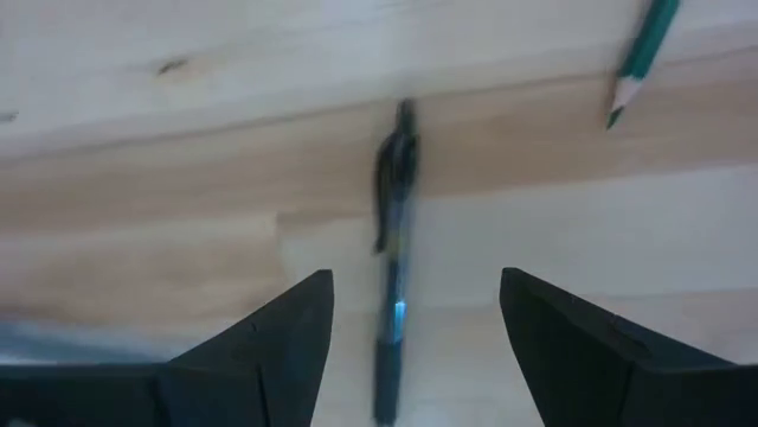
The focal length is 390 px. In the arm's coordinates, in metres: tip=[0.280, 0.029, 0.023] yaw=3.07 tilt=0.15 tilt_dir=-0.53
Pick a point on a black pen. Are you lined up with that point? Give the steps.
Black pen: pixel (394, 256)
Going straight down, the gripper lands at: (421, 237)
Offset right in the image ≈ -0.009 m
Offset up in the image ≈ -0.008 m
Image right, in the arm's axes = (cos(yaw), sin(yaw)) = (cos(3.07), sin(3.07)) = (-0.997, 0.072)
Image up, in the arm's axes = (-sin(yaw), cos(yaw)) = (-0.072, -0.997)
Move = offset right × image right + offset up × image up = -0.009 × (-0.997, 0.072) + (-0.008) × (-0.072, -0.997) = (0.010, 0.007) m
New position = tip + move = (0.280, 0.029) + (0.010, 0.007) = (0.290, 0.036) m
Length of the move = √(0.010² + 0.007²) = 0.012 m
Lined up (within 0.02 m)? 0.012 < 0.02, so yes
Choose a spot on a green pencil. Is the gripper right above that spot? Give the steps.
Green pencil: pixel (641, 58)
Going straight down, the gripper lands at: (421, 237)
Offset right in the image ≈ 0.066 m
Offset up in the image ≈ 0.063 m
Image right, in the arm's axes = (cos(yaw), sin(yaw)) = (cos(3.07), sin(3.07)) = (-0.997, 0.072)
Image up, in the arm's axes = (-sin(yaw), cos(yaw)) = (-0.072, -0.997)
Move = offset right × image right + offset up × image up = 0.066 × (-0.997, 0.072) + 0.063 × (-0.072, -0.997) = (-0.070, -0.058) m
New position = tip + move = (0.280, 0.029) + (-0.070, -0.058) = (0.210, -0.029) m
Length of the move = √((-0.070)² + (-0.058)²) = 0.091 m
Lined up (within 0.02 m)? 0.091 ≥ 0.02, so no
